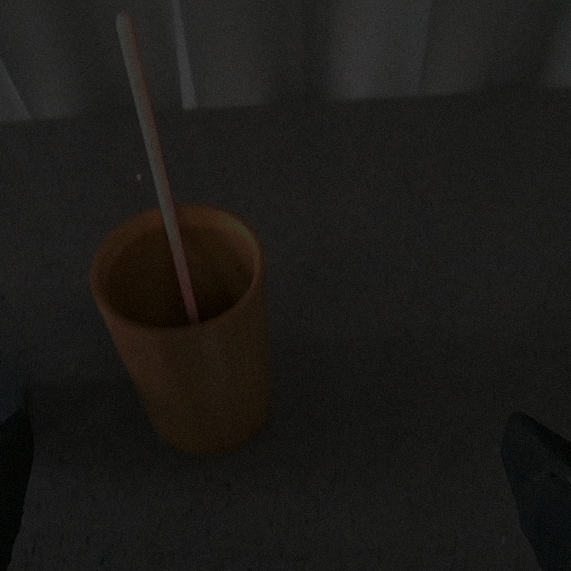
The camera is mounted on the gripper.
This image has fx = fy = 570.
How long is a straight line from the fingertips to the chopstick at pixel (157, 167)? 0.186 m
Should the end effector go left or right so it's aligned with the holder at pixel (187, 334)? Left
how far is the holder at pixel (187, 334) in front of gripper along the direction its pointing 0.122 m
